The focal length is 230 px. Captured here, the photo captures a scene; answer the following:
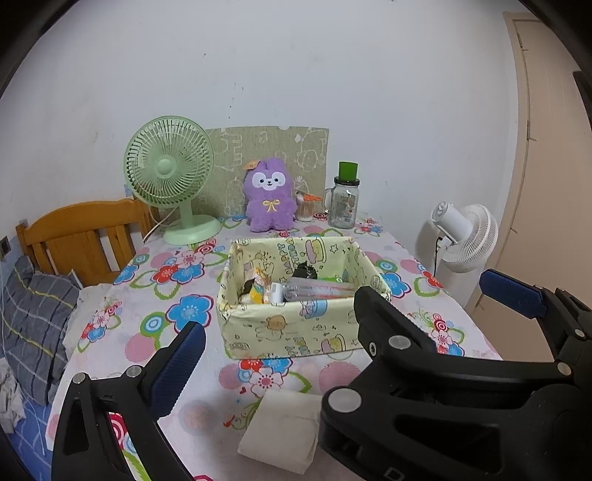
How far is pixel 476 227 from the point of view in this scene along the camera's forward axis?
0.628m

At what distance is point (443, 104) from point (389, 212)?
512 millimetres

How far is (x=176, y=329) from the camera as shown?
299 mm

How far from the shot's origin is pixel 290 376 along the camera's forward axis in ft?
0.817

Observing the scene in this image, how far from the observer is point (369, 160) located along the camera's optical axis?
680mm

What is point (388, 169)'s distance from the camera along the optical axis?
70.4 centimetres

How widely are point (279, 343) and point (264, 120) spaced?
23.56 inches

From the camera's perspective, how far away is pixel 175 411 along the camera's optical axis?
0.189 m

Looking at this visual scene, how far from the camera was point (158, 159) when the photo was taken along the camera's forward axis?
373mm

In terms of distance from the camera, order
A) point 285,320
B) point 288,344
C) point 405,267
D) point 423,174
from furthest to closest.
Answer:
point 423,174 > point 405,267 > point 288,344 > point 285,320

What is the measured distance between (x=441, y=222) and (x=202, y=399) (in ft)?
2.672

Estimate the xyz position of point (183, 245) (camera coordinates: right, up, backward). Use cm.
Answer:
(-28.9, 3.3, -52.4)

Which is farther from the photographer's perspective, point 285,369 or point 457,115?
point 457,115

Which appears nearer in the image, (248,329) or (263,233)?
(248,329)

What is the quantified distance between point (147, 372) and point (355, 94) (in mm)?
779

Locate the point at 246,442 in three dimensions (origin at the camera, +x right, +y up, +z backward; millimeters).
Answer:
(-49, -174, -159)

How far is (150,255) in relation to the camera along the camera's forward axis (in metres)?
0.476
